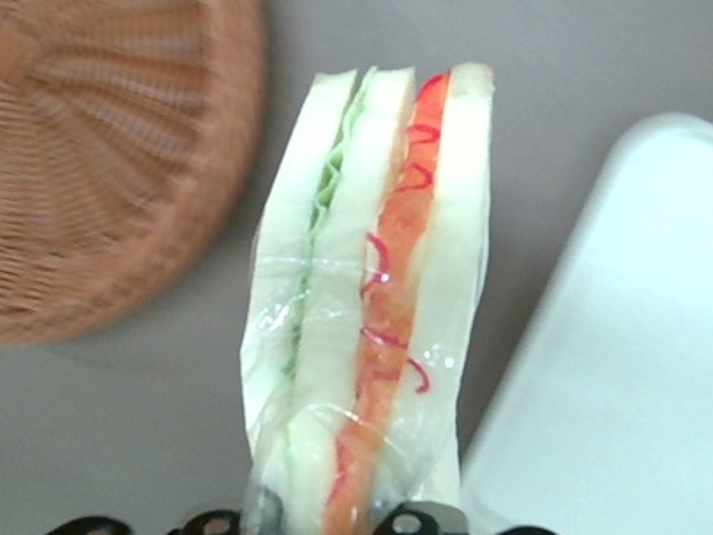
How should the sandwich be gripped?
Gently, without squashing it.
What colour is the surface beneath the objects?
Grey.
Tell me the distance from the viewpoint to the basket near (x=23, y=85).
37.4 cm.
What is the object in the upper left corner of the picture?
It is a round, woven wicker basket.
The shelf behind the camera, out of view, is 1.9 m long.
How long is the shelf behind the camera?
The shelf behind the camera is 1.9 m long.
